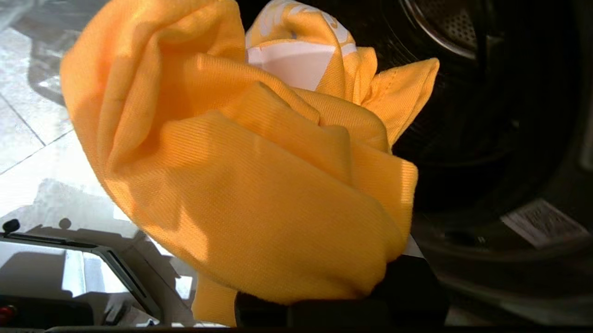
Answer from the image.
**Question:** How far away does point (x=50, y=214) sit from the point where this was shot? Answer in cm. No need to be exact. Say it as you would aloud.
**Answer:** Seventy-four centimetres

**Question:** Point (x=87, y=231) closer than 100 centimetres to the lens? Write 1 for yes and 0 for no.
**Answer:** 1

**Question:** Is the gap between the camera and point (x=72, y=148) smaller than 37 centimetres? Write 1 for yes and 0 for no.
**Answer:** 0

